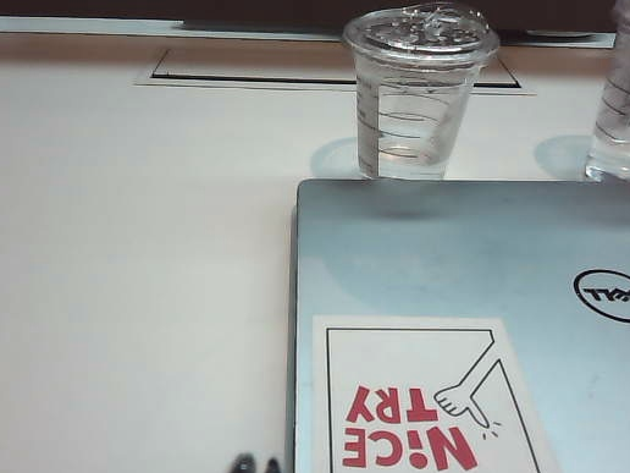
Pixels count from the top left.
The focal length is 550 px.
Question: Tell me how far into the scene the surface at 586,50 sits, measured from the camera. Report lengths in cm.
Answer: That's 67.3 cm.

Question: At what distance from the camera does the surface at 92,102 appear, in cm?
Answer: It's roughly 51.5 cm from the lens.

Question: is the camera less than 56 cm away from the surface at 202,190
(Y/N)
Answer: Y

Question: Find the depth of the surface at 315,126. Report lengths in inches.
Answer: The surface at 315,126 sits about 19.1 in away.

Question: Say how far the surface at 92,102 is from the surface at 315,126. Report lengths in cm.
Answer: 20.9 cm

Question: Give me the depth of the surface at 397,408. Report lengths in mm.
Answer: Close to 225 mm.

